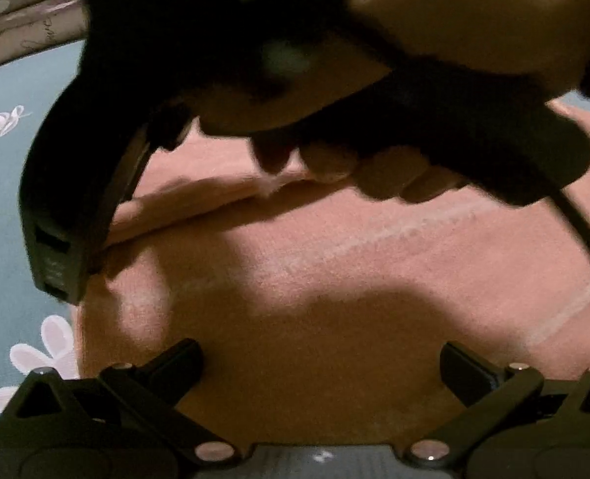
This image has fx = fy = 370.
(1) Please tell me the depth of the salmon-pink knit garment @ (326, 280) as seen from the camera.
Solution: About 17cm.
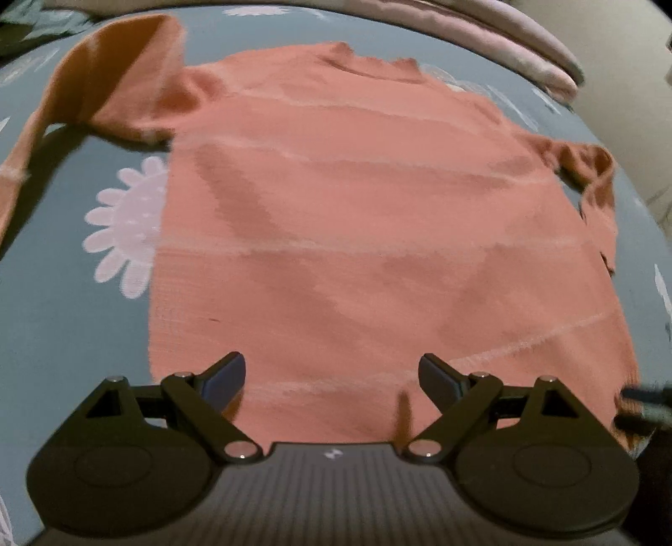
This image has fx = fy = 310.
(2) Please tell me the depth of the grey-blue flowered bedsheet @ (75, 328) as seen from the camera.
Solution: About 14cm.
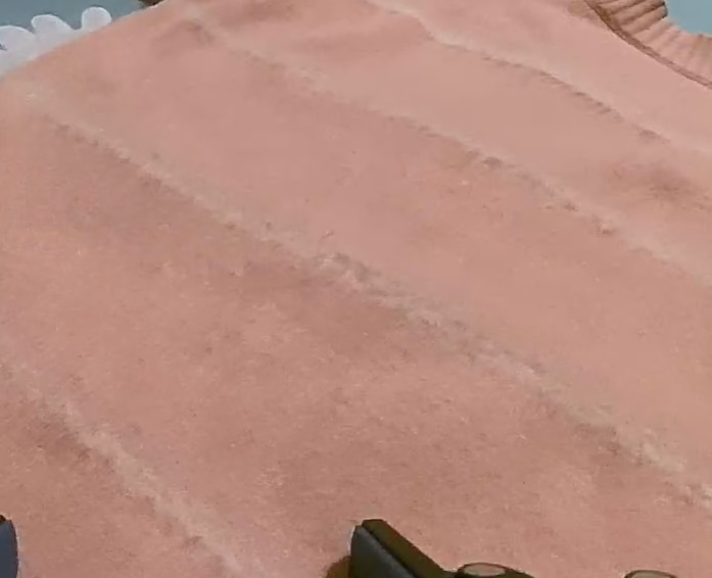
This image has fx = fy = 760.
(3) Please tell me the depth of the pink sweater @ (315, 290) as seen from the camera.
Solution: About 21cm.
